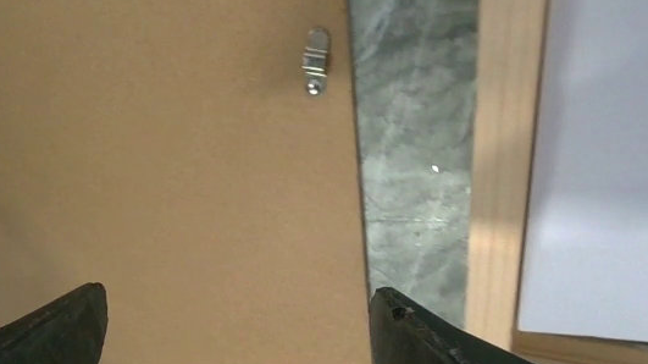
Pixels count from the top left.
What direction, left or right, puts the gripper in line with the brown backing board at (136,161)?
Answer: Left
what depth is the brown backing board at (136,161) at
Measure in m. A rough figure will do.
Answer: Approx. 0.25 meters
